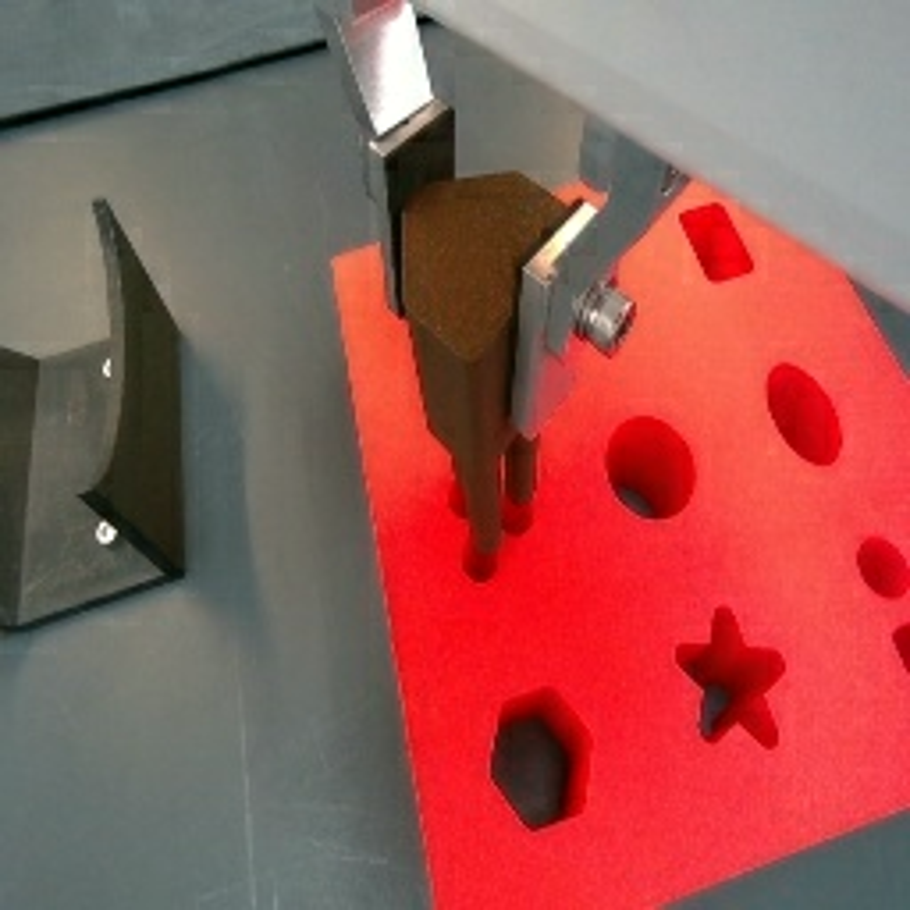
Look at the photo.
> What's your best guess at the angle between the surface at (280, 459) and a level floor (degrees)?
0
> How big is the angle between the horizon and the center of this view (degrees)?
62
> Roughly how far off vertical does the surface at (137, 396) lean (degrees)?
2
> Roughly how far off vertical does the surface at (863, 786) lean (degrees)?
89
